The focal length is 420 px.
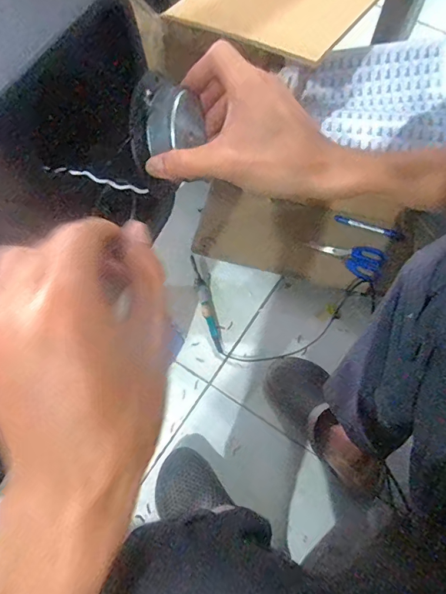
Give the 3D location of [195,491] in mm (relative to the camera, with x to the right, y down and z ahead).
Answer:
(-42, 300, 650)

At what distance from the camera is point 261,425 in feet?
2.383

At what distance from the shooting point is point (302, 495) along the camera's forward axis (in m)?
0.683

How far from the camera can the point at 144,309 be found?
0.185m

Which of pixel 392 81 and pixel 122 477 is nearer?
pixel 122 477

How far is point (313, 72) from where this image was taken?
0.704 m

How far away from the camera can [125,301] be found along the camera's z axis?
178mm

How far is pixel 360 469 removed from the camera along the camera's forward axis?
25.41 inches

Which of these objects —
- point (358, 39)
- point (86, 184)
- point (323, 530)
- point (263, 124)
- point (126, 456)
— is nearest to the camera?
point (126, 456)

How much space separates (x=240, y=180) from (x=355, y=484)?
1.765 feet

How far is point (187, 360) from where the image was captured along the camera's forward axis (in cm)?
76.2

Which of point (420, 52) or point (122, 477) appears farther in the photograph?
point (420, 52)

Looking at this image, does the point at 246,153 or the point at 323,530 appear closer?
the point at 246,153

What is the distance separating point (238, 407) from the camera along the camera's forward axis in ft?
2.403

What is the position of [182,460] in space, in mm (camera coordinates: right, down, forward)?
(-65, 259, 669)

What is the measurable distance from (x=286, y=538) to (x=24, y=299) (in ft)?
2.076

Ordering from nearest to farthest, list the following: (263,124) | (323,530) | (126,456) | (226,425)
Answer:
(126,456) → (263,124) → (323,530) → (226,425)

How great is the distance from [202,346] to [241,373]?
0.086m

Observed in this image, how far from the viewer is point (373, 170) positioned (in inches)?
11.78

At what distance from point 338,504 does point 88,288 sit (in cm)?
63.2

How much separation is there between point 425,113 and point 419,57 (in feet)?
0.381

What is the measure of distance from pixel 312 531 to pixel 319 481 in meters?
0.074

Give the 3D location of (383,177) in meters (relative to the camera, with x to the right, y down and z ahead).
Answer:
(0.115, -0.085, 0.301)
